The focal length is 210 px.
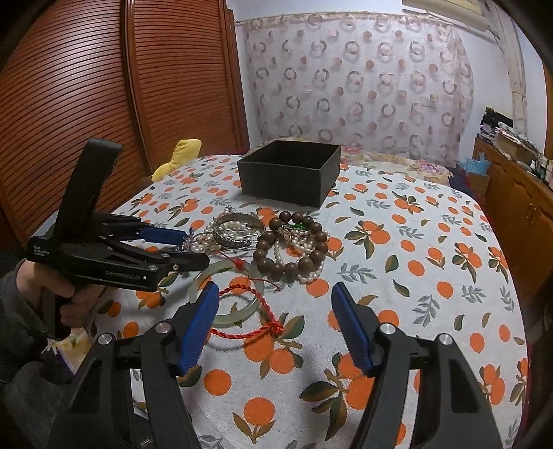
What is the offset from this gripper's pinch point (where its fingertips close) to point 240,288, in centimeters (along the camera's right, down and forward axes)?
(-3.4, 1.6, 6.6)

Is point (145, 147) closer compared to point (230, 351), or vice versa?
point (230, 351)

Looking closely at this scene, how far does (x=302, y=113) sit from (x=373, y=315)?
2.294m

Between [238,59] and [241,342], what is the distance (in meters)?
2.566

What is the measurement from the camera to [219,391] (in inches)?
4.66

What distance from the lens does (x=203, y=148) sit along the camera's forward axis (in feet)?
3.660

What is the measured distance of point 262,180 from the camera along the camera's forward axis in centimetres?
30.2

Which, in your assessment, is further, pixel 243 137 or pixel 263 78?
pixel 263 78

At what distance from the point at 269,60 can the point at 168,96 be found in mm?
1543

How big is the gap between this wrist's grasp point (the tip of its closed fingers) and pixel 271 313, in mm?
45

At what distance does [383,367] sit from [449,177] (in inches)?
55.33

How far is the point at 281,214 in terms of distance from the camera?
247 mm

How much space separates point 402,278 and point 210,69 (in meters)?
1.378

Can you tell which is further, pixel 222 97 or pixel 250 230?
pixel 222 97

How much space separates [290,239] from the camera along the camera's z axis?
0.231 metres

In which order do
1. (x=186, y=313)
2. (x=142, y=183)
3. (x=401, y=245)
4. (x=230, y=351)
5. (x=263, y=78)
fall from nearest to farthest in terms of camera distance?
(x=186, y=313)
(x=230, y=351)
(x=401, y=245)
(x=142, y=183)
(x=263, y=78)

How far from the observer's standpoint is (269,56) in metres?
1.661

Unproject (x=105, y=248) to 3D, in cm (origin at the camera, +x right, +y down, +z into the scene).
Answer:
(-12.8, 1.2, 12.3)

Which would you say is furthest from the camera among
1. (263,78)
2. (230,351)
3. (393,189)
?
(263,78)

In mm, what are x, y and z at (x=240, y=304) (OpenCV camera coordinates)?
(-31, 64, 180)

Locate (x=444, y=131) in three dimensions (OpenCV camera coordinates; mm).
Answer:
(1612, -967, 1371)

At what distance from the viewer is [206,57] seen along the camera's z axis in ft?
2.883

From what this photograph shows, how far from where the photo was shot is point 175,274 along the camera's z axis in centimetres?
21.4

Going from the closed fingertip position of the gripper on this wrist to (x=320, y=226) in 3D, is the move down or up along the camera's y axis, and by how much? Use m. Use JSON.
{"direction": "up", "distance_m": 0.044}

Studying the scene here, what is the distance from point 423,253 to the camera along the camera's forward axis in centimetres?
20.1

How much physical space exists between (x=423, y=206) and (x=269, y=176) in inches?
9.59

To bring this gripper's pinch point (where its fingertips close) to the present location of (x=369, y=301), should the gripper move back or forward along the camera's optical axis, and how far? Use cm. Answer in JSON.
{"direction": "forward", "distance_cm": 3.9}
